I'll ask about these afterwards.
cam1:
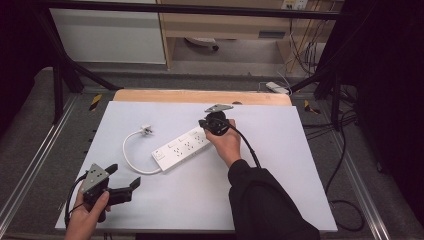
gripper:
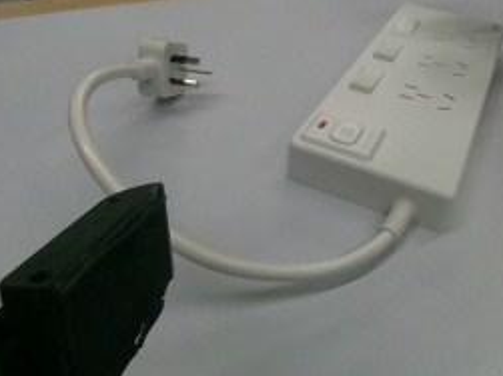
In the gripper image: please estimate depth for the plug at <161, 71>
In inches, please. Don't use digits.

ten inches

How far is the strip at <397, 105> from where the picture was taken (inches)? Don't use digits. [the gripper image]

nine inches

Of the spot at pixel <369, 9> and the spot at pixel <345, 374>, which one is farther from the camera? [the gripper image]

the spot at pixel <369, 9>

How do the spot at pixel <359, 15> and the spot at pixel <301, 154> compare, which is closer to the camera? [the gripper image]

the spot at pixel <301, 154>

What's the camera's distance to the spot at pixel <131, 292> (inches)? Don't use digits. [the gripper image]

three inches

